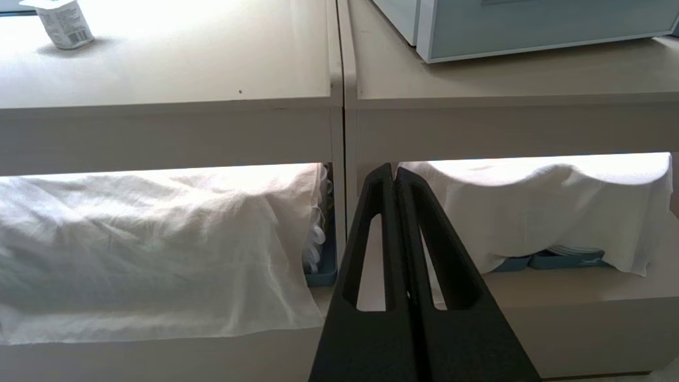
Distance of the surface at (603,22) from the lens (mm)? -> Approx. 563 millimetres.
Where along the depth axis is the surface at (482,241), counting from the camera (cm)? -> Approx. 83.5 centimetres.
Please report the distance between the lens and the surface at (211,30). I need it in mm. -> Approx. 656 millimetres.
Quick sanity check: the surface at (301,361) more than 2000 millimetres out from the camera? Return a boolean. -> False
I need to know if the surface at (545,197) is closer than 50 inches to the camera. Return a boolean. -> True
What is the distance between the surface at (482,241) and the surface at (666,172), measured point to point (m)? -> Approx. 0.365 metres.
